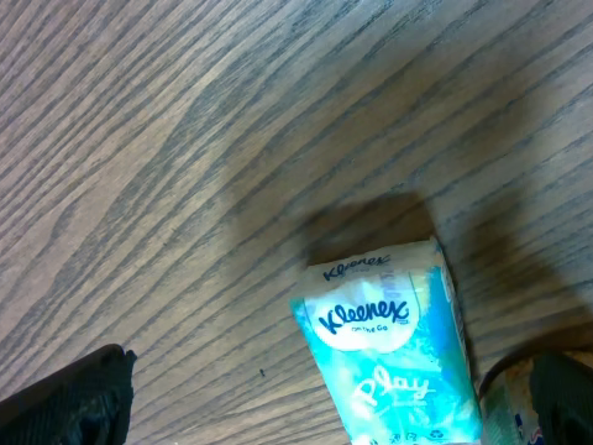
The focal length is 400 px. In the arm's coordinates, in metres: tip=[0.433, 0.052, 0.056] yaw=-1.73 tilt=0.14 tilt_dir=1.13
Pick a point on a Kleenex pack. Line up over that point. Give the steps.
Kleenex pack: pixel (376, 313)
Where the gripper would land: (356, 286)
Gap right in the picture ≈ 0.006 m
Gap up in the picture ≈ -0.008 m
Picture right, in the arm's axes = (cos(yaw), sin(yaw)) = (cos(-1.73), sin(-1.73)) = (-0.159, -0.987)
Picture up, in the arm's axes = (-sin(yaw), cos(yaw)) = (0.987, -0.159)
Move = gap right × picture right + gap up × picture up = 0.006 × (-0.159, -0.987) + (-0.008) × (0.987, -0.159) = (-0.009, -0.005) m
New position = tip + move = (0.433, 0.052) + (-0.009, -0.005) = (0.424, 0.047) m
Length of the move = √((-0.009)² + (-0.005)²) = 0.010 m
Lined up before the move (within 0.02 m)? 0.010 < 0.02, so yes
